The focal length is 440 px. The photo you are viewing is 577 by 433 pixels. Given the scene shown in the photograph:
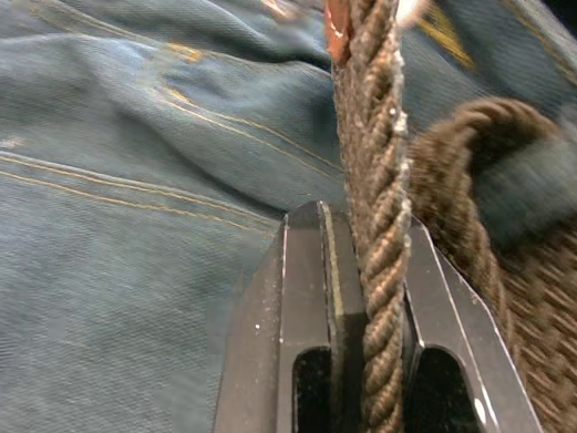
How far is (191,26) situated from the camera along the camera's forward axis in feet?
0.63

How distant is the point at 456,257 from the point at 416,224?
0.02 m

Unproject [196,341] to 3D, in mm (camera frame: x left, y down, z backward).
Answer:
(28, 39, -137)

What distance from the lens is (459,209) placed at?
0.09 meters

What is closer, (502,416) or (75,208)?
(502,416)

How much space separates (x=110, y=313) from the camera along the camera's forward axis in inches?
5.55

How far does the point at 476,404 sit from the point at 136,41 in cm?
19.2

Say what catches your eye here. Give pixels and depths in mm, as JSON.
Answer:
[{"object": "braided belt", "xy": [374, 146], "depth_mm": 60}]

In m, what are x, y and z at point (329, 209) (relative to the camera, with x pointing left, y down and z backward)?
(-0.008, -0.001, -0.082)

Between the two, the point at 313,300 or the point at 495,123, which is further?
the point at 495,123

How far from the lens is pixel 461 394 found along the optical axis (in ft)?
0.18

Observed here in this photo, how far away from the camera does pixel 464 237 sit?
92mm

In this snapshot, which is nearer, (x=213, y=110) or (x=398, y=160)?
(x=398, y=160)

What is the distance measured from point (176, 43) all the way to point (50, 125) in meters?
0.06

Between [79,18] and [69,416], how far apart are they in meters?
0.16

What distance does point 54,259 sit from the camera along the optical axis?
0.14m

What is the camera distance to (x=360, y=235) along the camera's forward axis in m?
0.07

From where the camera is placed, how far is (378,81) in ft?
0.20
